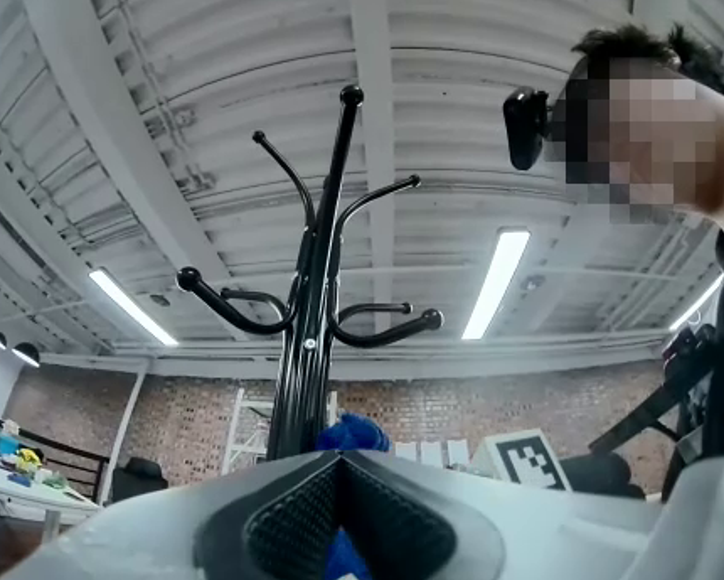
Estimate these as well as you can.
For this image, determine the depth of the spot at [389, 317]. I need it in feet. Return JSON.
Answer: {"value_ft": 8.6}
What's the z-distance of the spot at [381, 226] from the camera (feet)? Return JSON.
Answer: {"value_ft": 6.0}
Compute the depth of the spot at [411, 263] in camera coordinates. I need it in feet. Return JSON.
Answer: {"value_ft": 7.6}
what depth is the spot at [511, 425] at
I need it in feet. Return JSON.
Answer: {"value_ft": 8.0}
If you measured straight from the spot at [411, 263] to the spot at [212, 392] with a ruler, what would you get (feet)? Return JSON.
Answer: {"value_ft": 9.3}
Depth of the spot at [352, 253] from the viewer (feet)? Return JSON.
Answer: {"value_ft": 7.4}
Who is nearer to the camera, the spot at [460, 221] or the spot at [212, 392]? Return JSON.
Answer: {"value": "spot at [460, 221]"}
